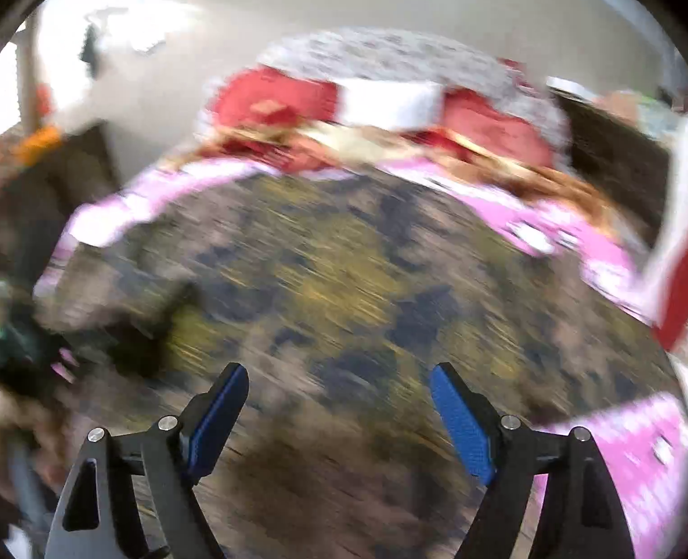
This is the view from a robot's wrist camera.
How much farther the spot at [350, 186] is than the spot at [368, 363] from the camera: 10 cm.
How much farther the spot at [148, 182] is than the spot at [121, 266] from the camera: 12 cm.
How much farther the spot at [219, 356] is than the spot at [235, 455] from the camera: 5 cm.
The actual distance between the spot at [219, 356] and the spot at [350, 186] is close to 21 cm.
The camera depth at the spot at [389, 248] is 23 cm.
